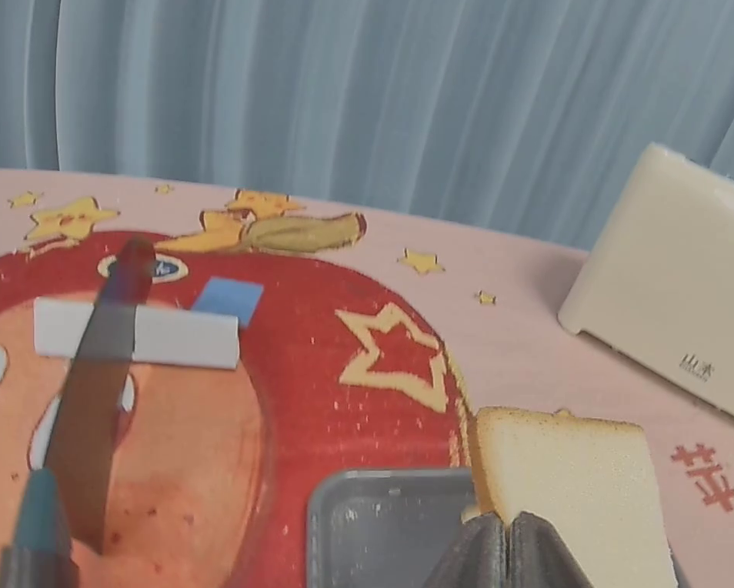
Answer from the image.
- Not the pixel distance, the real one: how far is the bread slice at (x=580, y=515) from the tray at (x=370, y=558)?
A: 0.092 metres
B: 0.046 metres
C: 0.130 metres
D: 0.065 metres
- A
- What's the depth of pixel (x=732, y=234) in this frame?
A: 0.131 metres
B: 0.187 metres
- B
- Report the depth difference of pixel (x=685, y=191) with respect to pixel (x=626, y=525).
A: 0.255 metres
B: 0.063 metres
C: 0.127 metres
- C
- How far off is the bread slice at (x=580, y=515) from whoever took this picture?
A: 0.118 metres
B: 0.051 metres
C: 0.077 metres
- C
